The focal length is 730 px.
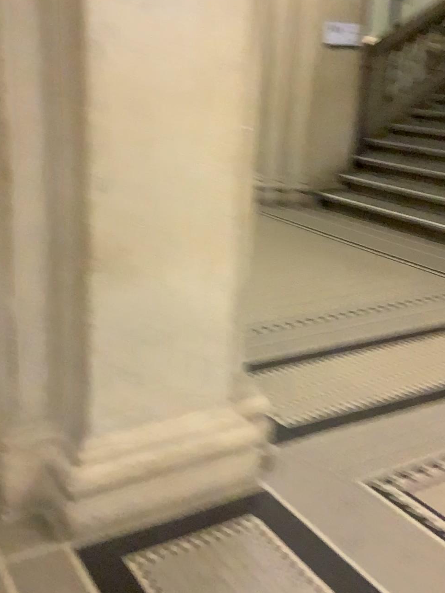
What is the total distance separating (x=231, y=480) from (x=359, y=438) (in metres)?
0.68

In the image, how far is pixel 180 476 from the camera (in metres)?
2.44

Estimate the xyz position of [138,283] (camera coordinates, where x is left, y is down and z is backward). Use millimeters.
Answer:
(258, -40, -2248)

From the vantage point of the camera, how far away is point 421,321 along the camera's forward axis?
4348mm

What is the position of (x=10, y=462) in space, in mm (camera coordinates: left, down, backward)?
(686, 537, -2399)

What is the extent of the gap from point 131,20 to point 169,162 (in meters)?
0.42

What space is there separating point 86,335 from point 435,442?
1.53m

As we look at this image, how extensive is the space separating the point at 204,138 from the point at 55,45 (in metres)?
0.51

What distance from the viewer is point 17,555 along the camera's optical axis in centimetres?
222

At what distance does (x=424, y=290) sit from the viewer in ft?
16.1

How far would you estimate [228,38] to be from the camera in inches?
85.0

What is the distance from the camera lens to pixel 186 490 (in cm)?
244

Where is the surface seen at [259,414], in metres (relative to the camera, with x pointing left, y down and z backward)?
(-0.14, 0.44, -2.82)

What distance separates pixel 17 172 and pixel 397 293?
127 inches

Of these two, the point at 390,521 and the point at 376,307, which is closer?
the point at 390,521

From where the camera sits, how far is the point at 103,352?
2253 mm

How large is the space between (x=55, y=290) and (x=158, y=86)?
73 cm

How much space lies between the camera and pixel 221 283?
240 cm

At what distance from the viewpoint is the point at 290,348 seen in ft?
12.6
